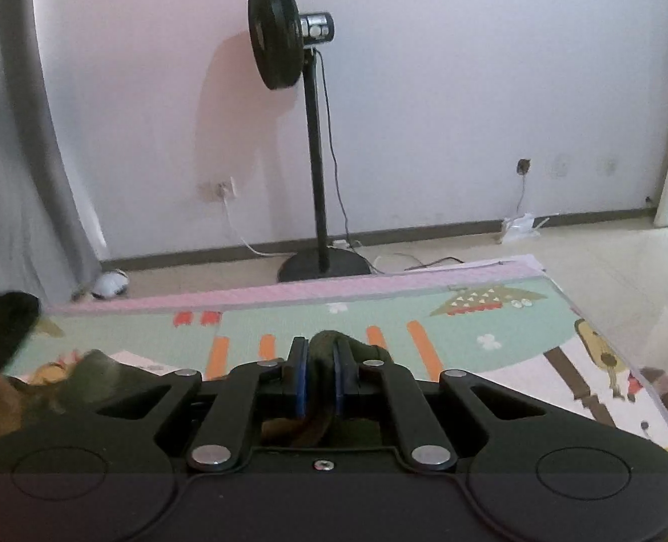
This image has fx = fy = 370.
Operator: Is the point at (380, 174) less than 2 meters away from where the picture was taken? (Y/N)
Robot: Y
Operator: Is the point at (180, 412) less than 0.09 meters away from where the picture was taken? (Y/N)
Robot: Y
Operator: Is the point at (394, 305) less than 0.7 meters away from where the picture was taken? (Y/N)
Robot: Y
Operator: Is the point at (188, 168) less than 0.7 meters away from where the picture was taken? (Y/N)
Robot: N
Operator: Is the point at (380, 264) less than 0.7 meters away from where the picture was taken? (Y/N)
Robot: N
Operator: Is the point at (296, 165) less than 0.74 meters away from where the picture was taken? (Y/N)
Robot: N
